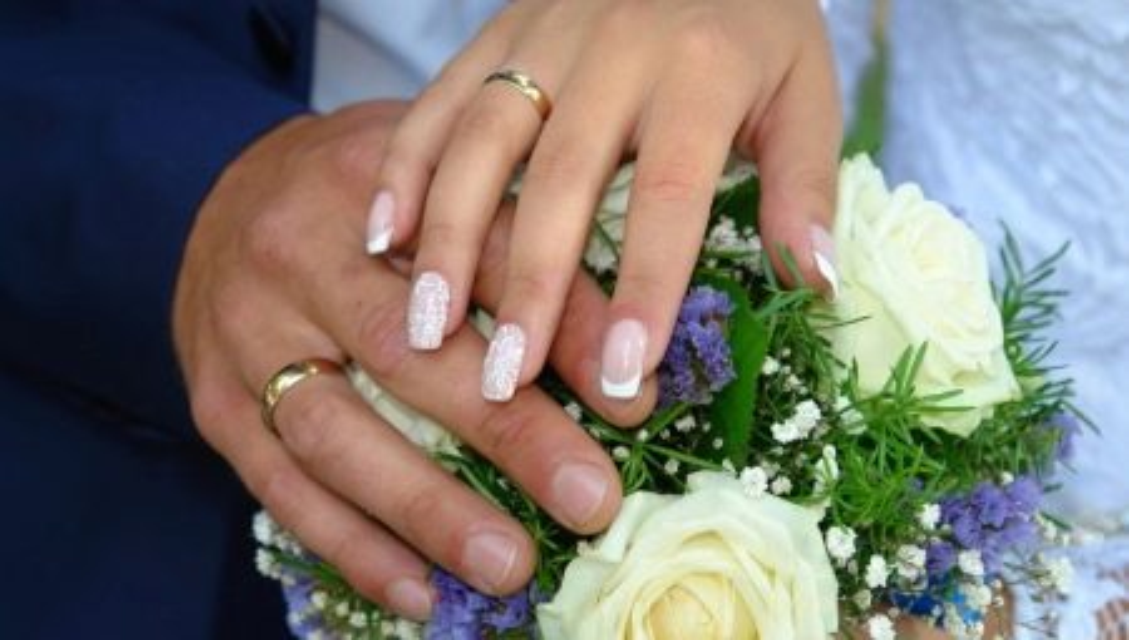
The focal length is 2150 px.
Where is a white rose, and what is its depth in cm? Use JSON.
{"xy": [916, 297], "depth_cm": 51.7}
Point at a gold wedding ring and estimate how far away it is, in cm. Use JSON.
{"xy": [289, 382], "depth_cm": 56.3}
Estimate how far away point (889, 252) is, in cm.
52.3
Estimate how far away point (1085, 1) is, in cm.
63.2
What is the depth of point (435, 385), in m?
0.529
